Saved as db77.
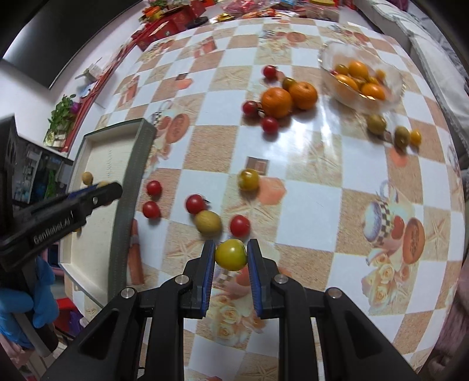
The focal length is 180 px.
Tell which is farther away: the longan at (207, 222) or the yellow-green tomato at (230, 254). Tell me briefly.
Probably the longan.
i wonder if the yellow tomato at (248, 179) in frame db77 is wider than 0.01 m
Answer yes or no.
yes
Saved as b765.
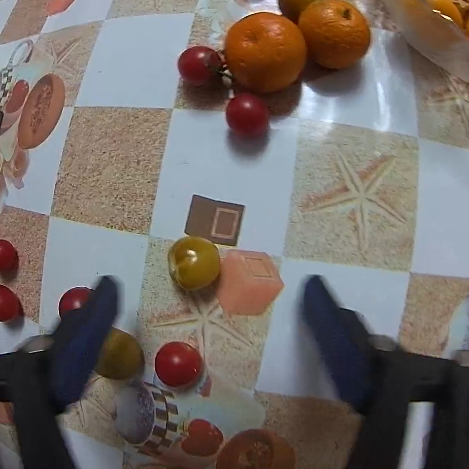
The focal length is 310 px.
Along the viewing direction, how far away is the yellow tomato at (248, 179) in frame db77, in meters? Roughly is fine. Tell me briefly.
0.17 m or so.
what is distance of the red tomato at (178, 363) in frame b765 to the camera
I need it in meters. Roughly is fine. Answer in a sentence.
It's 0.12 m away.
